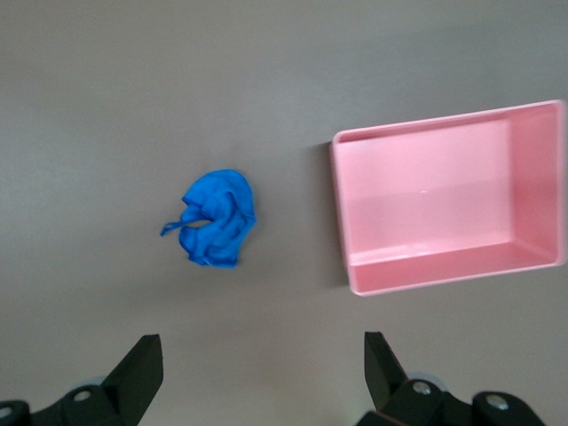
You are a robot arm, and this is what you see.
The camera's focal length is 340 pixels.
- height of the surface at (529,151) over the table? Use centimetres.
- 3.9 cm
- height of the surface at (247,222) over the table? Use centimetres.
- 2.3 cm
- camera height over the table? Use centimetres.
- 57.9 cm
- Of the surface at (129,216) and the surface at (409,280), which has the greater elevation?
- The surface at (409,280)
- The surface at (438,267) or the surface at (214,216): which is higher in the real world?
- The surface at (438,267)
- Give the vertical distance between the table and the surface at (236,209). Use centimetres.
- 2.6 cm
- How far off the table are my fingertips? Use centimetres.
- 42.8 cm
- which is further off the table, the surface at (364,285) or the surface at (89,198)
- The surface at (364,285)
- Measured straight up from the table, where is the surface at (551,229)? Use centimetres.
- 7.0 cm
